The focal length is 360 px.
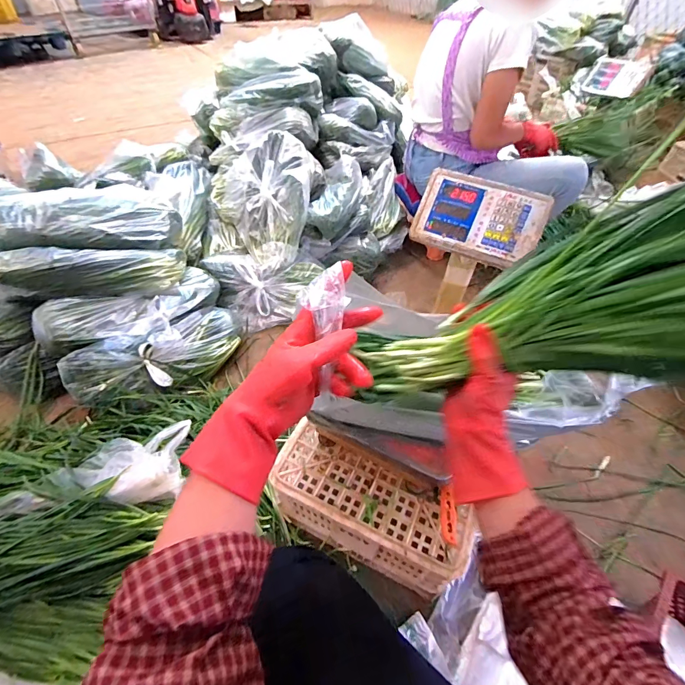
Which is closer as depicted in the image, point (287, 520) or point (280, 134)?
point (287, 520)

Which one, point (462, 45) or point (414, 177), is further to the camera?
point (414, 177)

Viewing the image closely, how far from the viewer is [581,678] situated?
0.256 meters

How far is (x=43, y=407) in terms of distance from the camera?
93.8 centimetres

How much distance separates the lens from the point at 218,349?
1045 mm

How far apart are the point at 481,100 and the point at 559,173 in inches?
12.23

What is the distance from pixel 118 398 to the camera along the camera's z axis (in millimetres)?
904

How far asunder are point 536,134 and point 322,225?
77.0 cm

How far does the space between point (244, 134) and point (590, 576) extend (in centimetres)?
149.3

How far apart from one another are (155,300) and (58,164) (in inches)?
34.98

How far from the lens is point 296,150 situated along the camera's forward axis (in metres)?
1.182

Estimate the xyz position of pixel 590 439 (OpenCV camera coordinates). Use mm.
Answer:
(631, 247, 918)

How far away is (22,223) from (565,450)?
1.489m

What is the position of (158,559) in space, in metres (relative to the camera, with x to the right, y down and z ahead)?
(-0.125, 0.148, 0.246)

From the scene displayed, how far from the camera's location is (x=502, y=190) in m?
0.692

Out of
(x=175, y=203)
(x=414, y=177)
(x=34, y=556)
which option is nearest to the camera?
(x=34, y=556)

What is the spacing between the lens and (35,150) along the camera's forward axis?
1.322 meters

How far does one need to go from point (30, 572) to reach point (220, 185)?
1.122m

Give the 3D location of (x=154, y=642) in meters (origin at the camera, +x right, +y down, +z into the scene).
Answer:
(-0.118, 0.189, 0.227)

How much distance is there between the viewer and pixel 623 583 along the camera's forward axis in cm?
73.6

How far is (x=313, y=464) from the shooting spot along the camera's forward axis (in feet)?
2.351

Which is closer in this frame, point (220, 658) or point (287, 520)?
point (220, 658)

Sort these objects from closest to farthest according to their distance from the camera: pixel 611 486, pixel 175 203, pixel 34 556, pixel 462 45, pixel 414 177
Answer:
1. pixel 34 556
2. pixel 611 486
3. pixel 462 45
4. pixel 175 203
5. pixel 414 177
